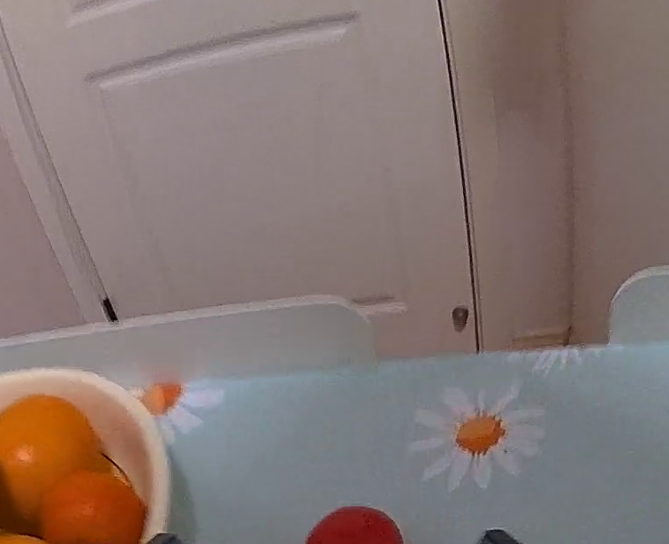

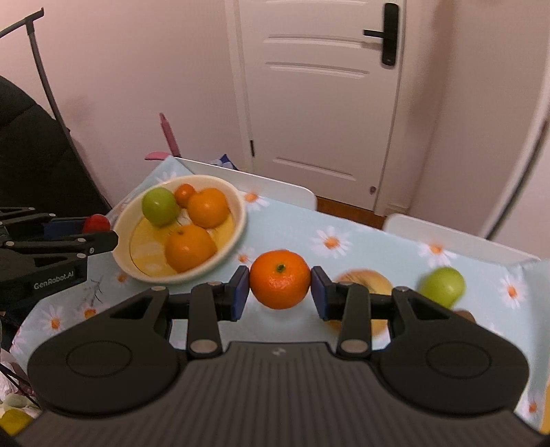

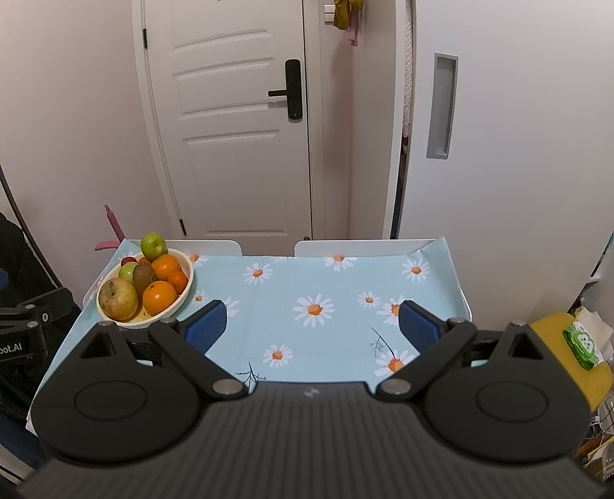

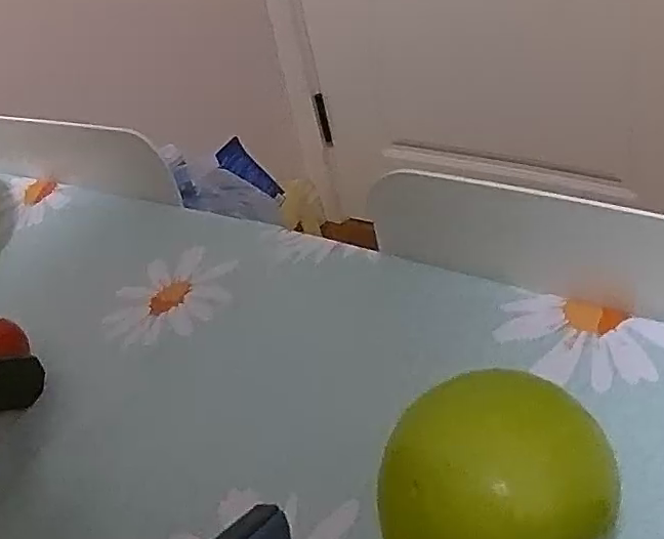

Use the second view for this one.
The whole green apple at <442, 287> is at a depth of 22.8 cm.
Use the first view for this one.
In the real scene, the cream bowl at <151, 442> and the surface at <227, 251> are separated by 109.2 cm, point to point.
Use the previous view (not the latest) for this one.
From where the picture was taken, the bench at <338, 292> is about 47.7 cm away.
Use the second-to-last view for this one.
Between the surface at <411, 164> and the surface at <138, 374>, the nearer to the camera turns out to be the surface at <138, 374>.
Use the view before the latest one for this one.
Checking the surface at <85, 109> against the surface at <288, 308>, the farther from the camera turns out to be the surface at <85, 109>.
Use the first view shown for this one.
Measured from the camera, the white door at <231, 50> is 109.6 cm away.
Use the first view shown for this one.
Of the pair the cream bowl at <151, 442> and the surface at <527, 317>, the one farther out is the surface at <527, 317>.
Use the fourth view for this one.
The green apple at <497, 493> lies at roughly 13.6 cm from the camera.
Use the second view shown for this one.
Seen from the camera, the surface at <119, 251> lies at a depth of 30.5 cm.
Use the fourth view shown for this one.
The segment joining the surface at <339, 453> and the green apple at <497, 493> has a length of 8.2 cm.
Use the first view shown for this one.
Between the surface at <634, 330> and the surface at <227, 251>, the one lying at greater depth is the surface at <227, 251>.
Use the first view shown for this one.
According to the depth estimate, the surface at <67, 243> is 130.3 cm from the camera.
